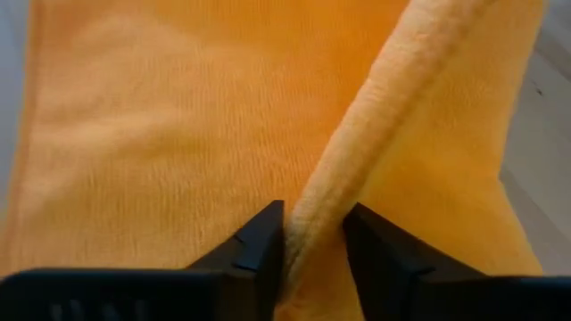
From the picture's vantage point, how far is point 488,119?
0.155 m

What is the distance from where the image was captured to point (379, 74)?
0.283ft

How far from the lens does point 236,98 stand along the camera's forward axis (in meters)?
0.134

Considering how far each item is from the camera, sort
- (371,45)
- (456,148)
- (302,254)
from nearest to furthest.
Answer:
(302,254) < (456,148) < (371,45)

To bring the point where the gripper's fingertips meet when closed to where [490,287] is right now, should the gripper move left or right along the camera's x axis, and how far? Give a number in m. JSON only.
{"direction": "right", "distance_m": 0.017}

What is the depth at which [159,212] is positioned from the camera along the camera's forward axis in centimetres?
11.0

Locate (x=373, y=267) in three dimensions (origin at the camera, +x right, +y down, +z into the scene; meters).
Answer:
(0.023, 0.028, 0.077)

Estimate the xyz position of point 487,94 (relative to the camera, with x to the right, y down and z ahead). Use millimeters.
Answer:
(110, -38, 157)

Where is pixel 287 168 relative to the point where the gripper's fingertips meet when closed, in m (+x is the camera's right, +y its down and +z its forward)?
(-0.010, -0.017, 0.012)

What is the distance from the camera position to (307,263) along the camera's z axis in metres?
0.092

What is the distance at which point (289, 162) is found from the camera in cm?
12.3

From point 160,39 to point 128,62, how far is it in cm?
2.0

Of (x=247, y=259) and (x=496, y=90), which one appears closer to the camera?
(x=247, y=259)

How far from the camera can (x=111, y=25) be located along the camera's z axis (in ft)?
0.462

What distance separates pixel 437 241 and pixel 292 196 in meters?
0.065

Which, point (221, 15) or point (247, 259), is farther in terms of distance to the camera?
point (221, 15)

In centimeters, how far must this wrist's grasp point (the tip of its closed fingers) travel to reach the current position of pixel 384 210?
3.4

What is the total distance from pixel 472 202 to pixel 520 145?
5.9cm

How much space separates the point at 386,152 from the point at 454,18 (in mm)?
41

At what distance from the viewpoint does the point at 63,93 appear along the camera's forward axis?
0.398ft

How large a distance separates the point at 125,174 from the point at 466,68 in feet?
0.558

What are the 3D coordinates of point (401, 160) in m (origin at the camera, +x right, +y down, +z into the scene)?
(0.052, -0.001, 0.133)

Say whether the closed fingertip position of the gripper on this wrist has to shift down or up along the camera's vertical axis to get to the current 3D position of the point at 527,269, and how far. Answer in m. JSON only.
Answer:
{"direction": "down", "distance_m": 0.028}

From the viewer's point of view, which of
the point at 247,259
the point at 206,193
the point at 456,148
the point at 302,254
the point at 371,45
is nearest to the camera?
the point at 247,259

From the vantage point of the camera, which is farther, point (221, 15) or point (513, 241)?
point (221, 15)

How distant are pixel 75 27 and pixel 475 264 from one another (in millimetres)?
212

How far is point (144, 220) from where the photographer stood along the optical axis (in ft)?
0.356
